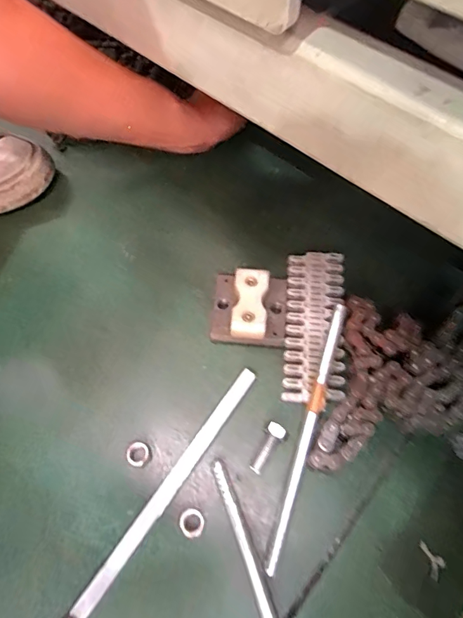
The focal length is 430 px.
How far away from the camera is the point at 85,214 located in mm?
467

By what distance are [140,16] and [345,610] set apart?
0.474m

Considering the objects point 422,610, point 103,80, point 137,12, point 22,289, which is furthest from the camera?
point 22,289

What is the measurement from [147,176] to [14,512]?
0.352m

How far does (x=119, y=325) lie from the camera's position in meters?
0.404

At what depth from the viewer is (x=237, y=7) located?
0.836 feet

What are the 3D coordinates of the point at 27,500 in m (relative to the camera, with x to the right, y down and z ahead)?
(-0.161, 0.151, 0.339)

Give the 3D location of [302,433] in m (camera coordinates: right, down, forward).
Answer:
(0.059, 0.103, 0.355)

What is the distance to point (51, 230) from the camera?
0.459 metres

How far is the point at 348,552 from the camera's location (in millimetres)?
323

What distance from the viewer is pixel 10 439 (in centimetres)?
35.7

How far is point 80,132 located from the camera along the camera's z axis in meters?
0.396

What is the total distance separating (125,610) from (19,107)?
401mm

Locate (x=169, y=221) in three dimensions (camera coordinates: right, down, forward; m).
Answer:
(-0.066, -0.094, 0.459)

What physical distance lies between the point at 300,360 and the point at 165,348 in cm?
12.3

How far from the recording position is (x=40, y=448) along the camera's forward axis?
1.162 feet

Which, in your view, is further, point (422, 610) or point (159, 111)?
point (159, 111)

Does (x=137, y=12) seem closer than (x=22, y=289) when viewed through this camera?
Yes

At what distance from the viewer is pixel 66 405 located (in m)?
0.372

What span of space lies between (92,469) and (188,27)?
0.347 meters

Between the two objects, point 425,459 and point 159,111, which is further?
point 159,111

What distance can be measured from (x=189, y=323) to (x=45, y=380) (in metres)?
0.137

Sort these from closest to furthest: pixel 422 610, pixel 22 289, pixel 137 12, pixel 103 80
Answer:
pixel 422 610, pixel 137 12, pixel 103 80, pixel 22 289
